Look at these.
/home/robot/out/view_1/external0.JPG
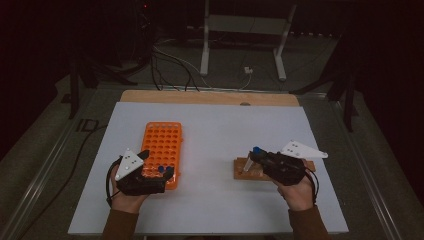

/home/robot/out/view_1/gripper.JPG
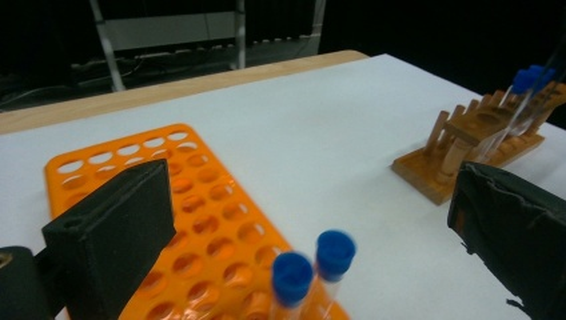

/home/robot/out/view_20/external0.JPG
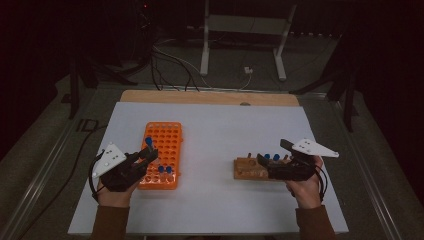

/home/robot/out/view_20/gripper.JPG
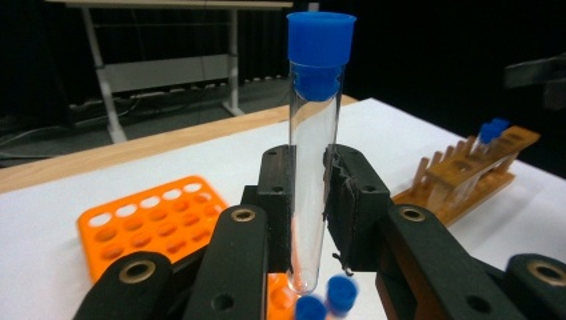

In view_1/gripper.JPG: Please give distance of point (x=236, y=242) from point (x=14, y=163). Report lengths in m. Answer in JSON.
{"estimate_m": 0.273}
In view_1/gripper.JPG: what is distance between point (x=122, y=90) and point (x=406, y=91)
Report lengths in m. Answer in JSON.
{"estimate_m": 1.578}
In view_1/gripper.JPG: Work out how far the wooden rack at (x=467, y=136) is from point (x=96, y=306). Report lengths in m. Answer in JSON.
{"estimate_m": 0.289}
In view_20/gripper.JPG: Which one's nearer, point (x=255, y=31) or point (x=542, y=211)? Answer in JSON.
{"estimate": "point (x=542, y=211)"}
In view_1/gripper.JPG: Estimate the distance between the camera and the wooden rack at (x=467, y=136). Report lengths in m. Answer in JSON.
{"estimate_m": 0.258}
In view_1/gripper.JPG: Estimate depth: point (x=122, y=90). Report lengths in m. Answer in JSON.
{"estimate_m": 1.601}
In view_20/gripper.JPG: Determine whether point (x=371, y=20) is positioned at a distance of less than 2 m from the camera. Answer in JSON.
{"estimate": true}
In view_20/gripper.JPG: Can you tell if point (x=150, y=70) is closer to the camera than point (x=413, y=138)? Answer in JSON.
{"estimate": false}
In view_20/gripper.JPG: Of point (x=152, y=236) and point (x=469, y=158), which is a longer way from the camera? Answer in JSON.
{"estimate": "point (x=469, y=158)"}
